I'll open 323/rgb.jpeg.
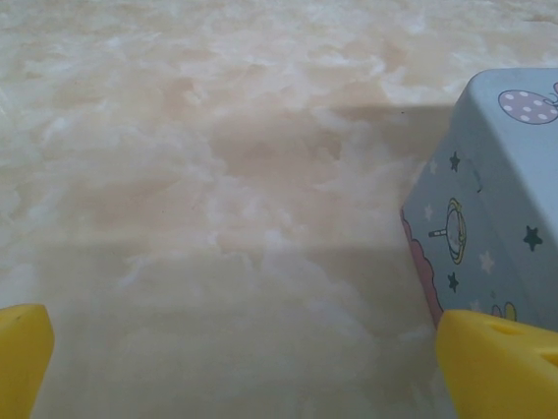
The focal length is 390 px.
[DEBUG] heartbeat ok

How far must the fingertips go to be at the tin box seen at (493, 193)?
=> 8.4 cm
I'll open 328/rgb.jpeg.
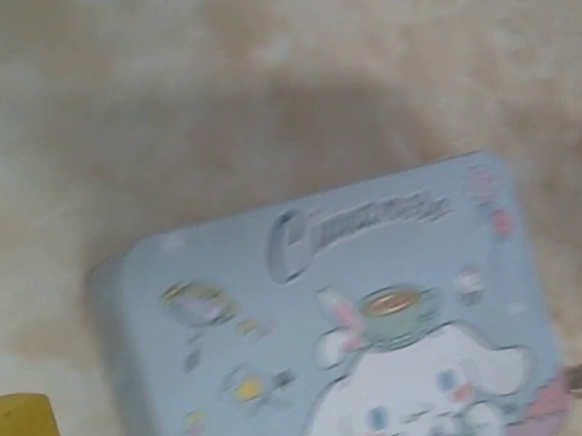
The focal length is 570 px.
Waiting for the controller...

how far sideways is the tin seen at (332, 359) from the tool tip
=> left 0.3 cm
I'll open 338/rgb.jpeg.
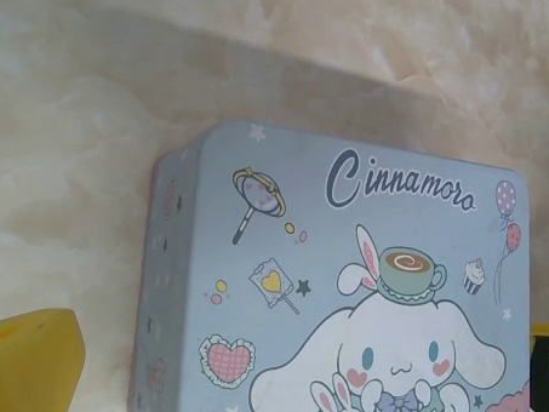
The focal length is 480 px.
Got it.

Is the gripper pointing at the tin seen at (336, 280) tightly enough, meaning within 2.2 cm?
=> no
